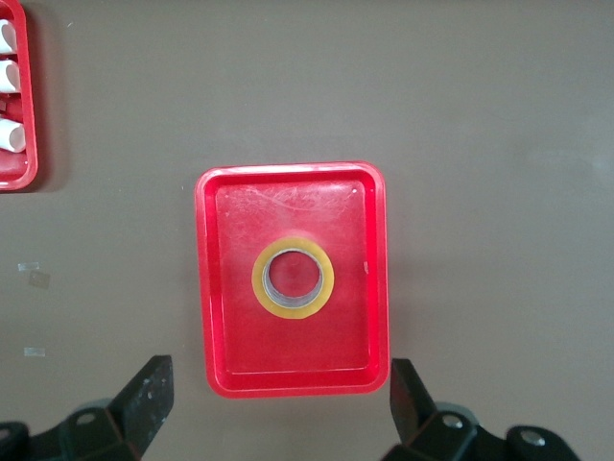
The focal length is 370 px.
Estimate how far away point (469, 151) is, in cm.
54.1
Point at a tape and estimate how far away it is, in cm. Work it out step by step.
Pixel: (284, 306)
Endpoints: (251, 278), (333, 278)
Size in pixels = 333 - 251 = 82 px
Physical size ≈ 11.1 cm
Distance = focal length · physical size / size in pixels = 370 · 11.1 / 82 = 50.1 cm
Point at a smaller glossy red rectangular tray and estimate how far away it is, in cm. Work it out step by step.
Pixel: (261, 354)
Endpoints: (288, 165), (298, 394)
Size in pixels = √((298 - 288)² + (394 - 165)²) = 229 px
Physical size ≈ 33.0 cm
Distance = focal length · physical size / size in pixels = 370 · 33.0 / 229 = 53.3 cm
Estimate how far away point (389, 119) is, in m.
0.54
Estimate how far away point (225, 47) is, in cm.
53.0
